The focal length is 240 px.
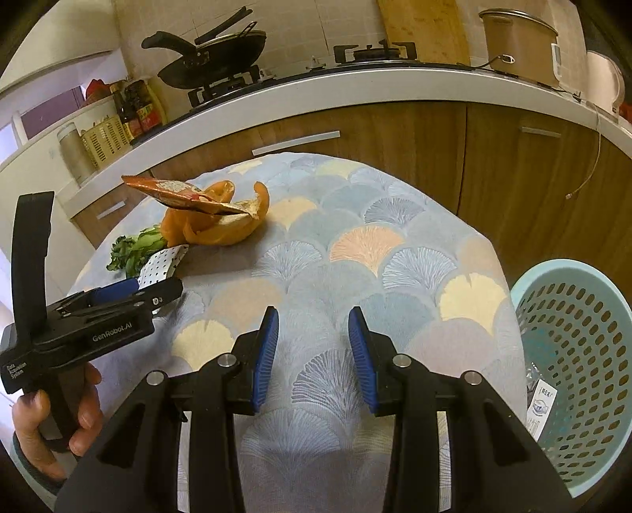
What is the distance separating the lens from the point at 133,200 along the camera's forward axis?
422mm

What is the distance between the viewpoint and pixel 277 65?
0.67 m

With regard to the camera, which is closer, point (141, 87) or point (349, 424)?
point (349, 424)

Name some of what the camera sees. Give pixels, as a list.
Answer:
- printed wrapper (543, 406)
- light blue plastic basket (573, 355)

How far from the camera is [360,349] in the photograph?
0.09 meters

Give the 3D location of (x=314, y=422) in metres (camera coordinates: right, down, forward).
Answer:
(0.000, 0.090, 0.109)

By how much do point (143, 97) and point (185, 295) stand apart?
0.94 m

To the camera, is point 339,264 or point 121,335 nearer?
point 121,335

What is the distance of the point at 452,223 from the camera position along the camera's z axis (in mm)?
186

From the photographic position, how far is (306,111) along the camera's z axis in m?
0.31

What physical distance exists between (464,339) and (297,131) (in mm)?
352

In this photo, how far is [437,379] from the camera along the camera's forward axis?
0.07 m

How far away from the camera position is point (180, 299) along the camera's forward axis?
19.0cm

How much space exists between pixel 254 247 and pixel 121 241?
0.18m

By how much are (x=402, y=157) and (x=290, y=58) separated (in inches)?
25.80

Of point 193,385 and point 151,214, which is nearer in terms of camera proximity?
point 193,385

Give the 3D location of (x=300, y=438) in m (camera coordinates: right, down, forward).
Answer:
(-0.008, 0.098, 0.103)

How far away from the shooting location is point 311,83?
28.0 cm
